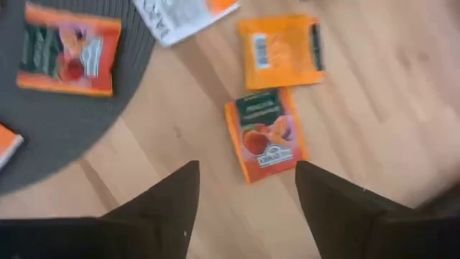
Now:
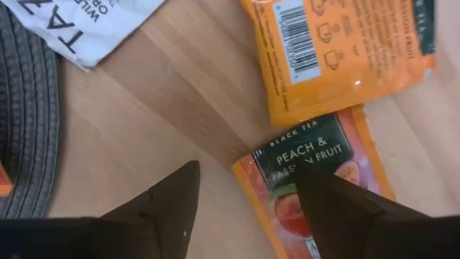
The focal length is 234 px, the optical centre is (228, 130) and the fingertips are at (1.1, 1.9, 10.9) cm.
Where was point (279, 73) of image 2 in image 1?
[252, 62]
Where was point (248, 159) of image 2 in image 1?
[232, 104]
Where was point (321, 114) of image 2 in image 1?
[269, 87]
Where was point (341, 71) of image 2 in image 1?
[279, 69]
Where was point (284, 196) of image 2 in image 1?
[248, 130]
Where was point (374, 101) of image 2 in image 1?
[295, 88]
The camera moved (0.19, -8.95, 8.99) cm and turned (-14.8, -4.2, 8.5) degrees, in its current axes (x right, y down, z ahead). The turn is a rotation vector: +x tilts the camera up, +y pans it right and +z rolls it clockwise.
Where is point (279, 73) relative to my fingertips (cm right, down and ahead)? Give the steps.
Same point in image 1: (252, 62)
Lens distortion: small
Corrected for the turn = (252, 62) rotated by (14.8, 4.2, -8.5) degrees = (257, -16)
Shift in y = -16 - 73 = -89 px
Pixels from centre = -16 - 130 = -146 px
Depth = (focal length × move down - pixels from centre × move ahead) / shift = (234 × (-8.95) - (-146) × 8.99) / (-89) = (-2094.3 - (-1312.54)) / (-89) = -781.76 / (-89) = 8.8 cm
Right of the camera = (x - centre x) × depth / focal length = (279 - 228) × 8.8 / 234 = 1.9 cm
Down from the camera = (y - centre y) × depth / focal length = (73 - 130) × 8.8 / 234 = -2.1 cm
Offset = (right, down, depth) - fingertips = (1.9, -2.1, 8.8) - (1.1, 1.9, 10.9) = (0.8, -4.0, -2.1) cm
Between the fingers? no
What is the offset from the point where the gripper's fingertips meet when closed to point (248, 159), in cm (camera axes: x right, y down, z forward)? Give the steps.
Same point in image 1: (232, 104)
Lens distortion: small
Corrected for the turn = (232, 104) rotated by (14.8, 4.2, -8.5) degrees = (241, 38)
Shift in y = 38 - 159 = -121 px
Pixels from centre = 38 - 130 = -92 px
Depth = (focal length × move down - pixels from centre × move ahead) / shift = (234 × (-8.95) - (-92) × 8.99) / (-121) = (-2094.3 - (-827.08)) / (-121) = -1267.22 / (-121) = 10.5 cm
Right of the camera = (x - centre x) × depth / focal length = (248 - 228) × 10.5 / 234 = 0.9 cm
Down from the camera = (y - centre y) × depth / focal length = (159 - 130) × 10.5 / 234 = 1.3 cm
Offset = (right, down, depth) - fingertips = (0.9, 1.3, 10.5) - (1.1, 1.9, 10.9) = (-0.2, -0.6, -0.4) cm
Between the fingers? yes
